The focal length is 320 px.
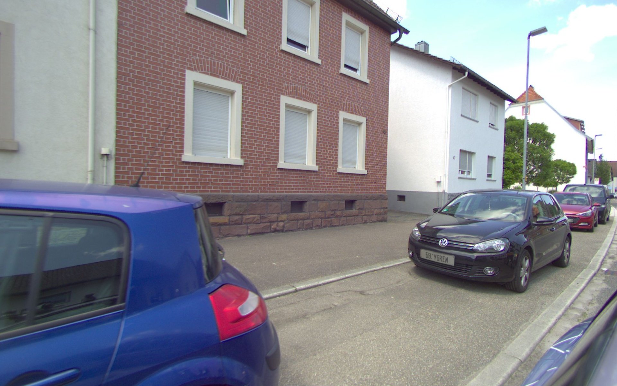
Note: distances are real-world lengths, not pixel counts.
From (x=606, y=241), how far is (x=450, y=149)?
22.3 ft

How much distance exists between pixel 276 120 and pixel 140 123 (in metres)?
3.28

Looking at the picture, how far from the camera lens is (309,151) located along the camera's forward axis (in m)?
9.24

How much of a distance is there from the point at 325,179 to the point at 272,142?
7.07 ft

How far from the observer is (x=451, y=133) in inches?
593

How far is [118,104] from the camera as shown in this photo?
230 inches

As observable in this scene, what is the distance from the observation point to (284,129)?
845 cm

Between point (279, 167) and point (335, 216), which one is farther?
point (335, 216)

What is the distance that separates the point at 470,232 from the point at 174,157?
5.58 metres

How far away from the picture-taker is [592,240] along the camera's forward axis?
31.8 ft

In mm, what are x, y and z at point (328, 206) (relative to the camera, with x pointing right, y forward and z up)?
(732, 9604, -514)

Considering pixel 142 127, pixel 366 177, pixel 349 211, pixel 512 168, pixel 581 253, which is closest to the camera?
pixel 142 127

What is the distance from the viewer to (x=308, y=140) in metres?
9.29

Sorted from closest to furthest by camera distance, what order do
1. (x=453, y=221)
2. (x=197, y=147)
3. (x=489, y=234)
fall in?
(x=489, y=234), (x=453, y=221), (x=197, y=147)

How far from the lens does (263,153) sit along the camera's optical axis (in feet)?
26.3

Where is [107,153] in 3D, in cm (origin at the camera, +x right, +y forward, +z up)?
(-353, 571, 61)

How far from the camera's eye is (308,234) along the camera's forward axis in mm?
8302

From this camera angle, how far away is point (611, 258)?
7.30 m

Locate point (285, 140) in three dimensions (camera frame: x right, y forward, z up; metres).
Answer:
(-0.51, 8.46, 1.24)

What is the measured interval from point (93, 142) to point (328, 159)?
601cm

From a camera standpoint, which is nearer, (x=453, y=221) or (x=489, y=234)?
(x=489, y=234)

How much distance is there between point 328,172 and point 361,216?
206cm

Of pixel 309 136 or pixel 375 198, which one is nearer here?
pixel 309 136
